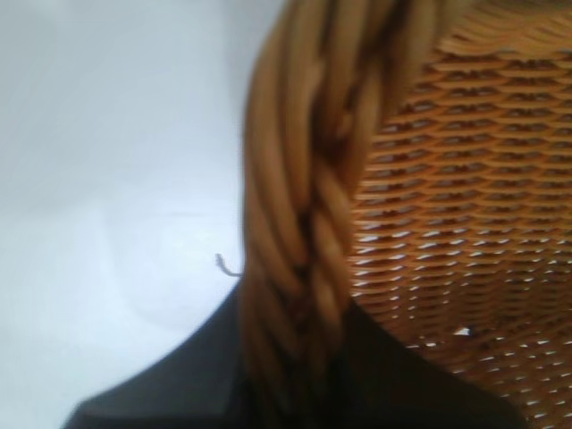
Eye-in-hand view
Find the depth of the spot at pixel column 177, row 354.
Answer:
7.7cm, roughly.
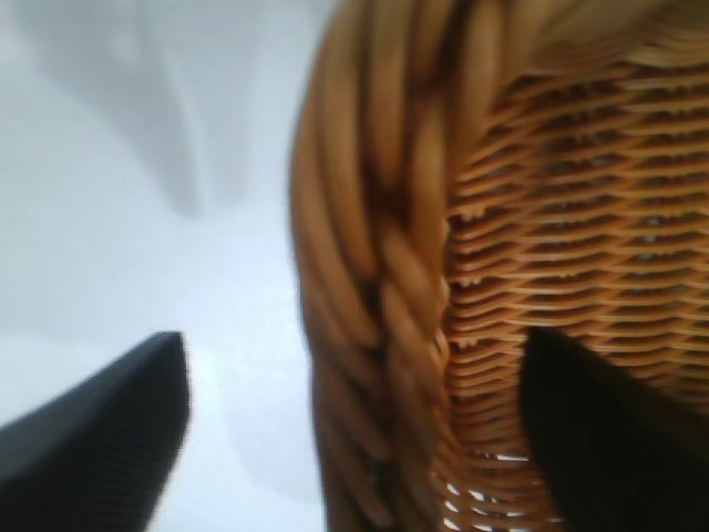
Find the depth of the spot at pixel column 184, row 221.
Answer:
15.6cm, roughly.
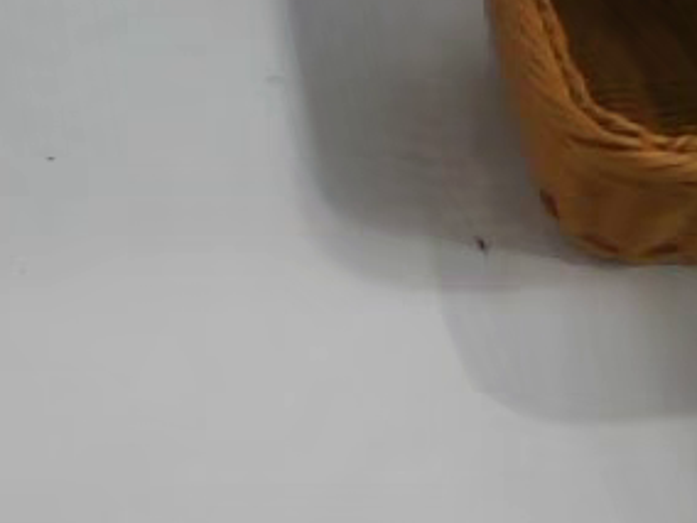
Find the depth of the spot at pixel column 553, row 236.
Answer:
48.5cm, roughly.
